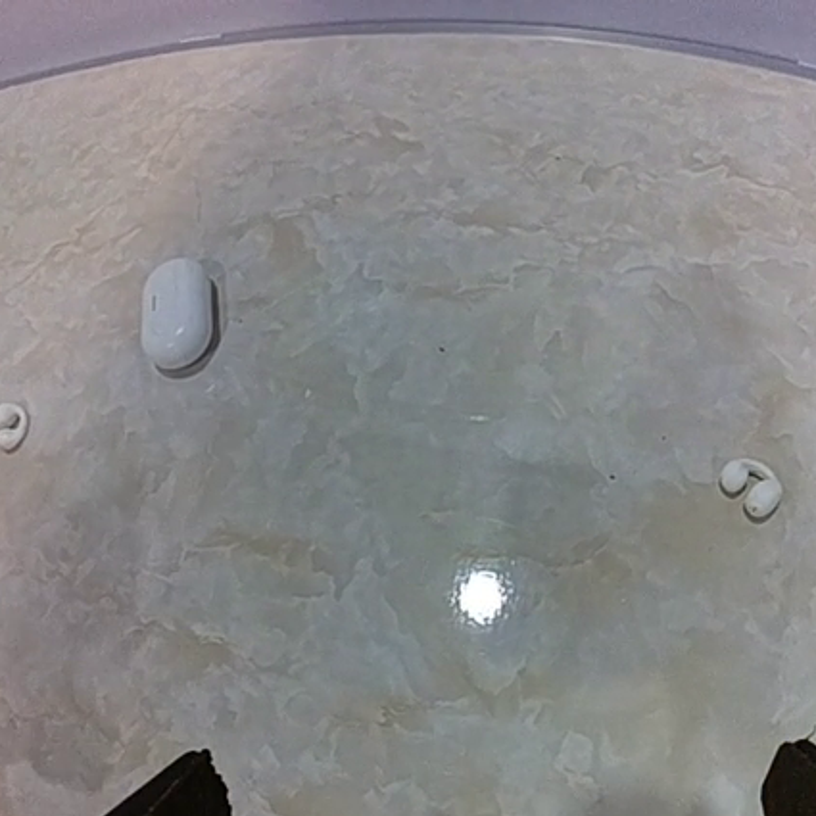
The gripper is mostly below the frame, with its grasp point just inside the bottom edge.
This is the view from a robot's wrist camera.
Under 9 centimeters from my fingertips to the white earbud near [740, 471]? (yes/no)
No.

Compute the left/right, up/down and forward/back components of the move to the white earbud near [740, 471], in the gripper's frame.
Right: 10.7 centimeters, down: 2.9 centimeters, forward: 17.6 centimeters.

